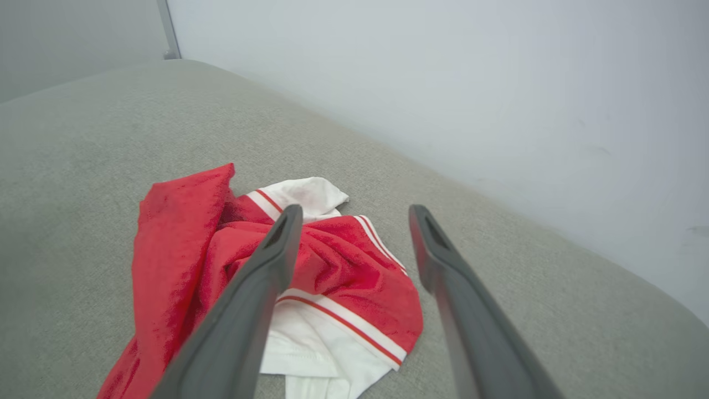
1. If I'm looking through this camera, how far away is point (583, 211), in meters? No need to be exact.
It's roughly 0.51 m from the lens.
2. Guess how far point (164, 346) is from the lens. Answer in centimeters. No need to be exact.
19 cm, roughly.
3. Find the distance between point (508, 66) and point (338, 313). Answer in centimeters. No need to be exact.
The distance is about 48 cm.
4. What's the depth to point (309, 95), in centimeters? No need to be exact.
Around 74 cm.
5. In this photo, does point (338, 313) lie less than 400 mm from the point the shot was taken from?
yes
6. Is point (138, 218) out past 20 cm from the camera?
yes
